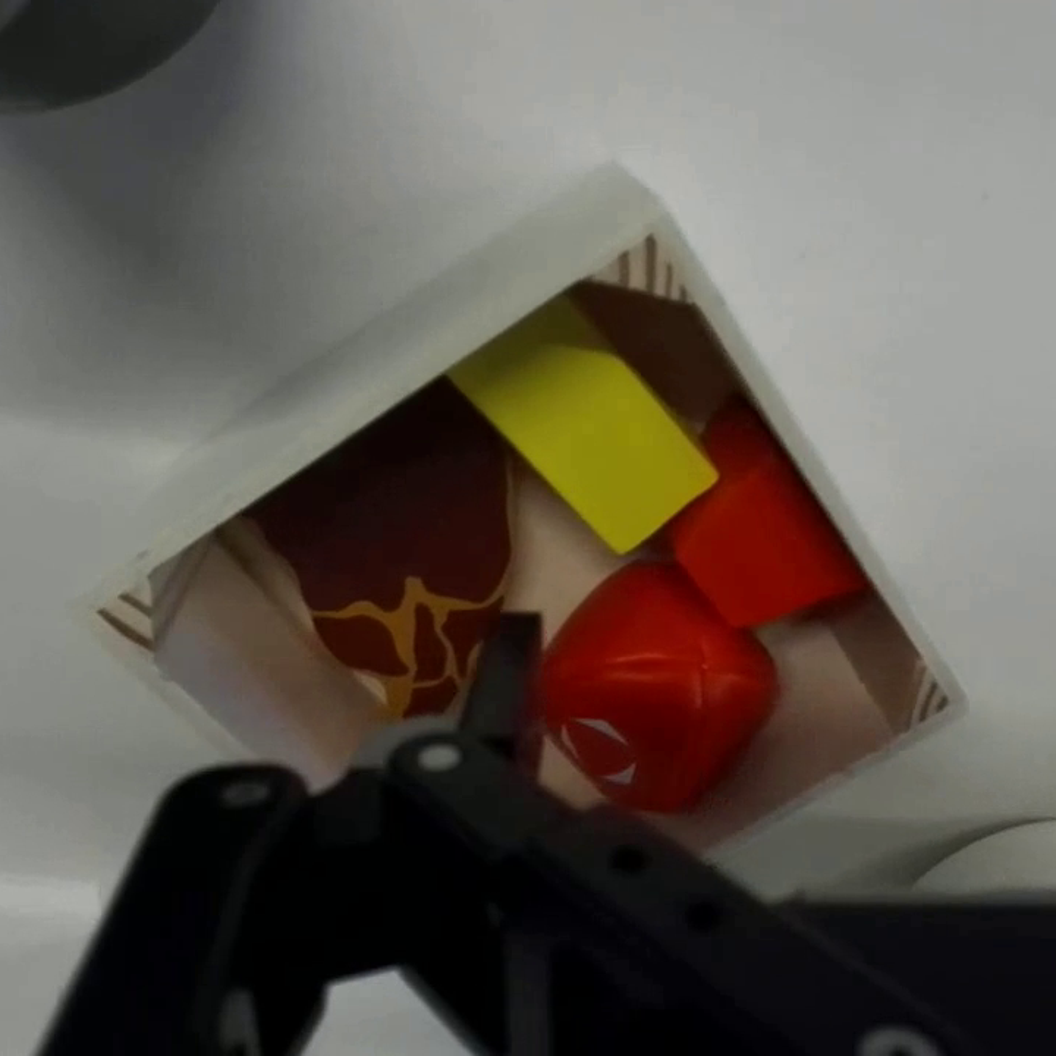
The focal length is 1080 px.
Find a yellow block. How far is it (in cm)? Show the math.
Location: (549, 383)
Edges: (536, 470), (636, 376)
Span in the image = √((636 − 536)² + (470 − 376)²) = 137 px
Real span ≈ 2.9 cm
Distance from the camera = focal length × real span / span in the image = 1080 × 2.9 / 137 = 22.9 cm
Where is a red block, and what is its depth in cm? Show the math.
Location: (757, 544)
Edges: (686, 569), (807, 489)
Span in the image = √((807 − 686)² + (569 − 489)²) = 145 px
Real span ≈ 3.1 cm
Distance from the camera = focal length × real span / span in the image = 1080 × 3.1 / 145 = 23.1 cm
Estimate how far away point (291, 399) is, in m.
0.227
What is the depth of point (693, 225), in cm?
24.5
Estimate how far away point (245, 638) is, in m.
0.238
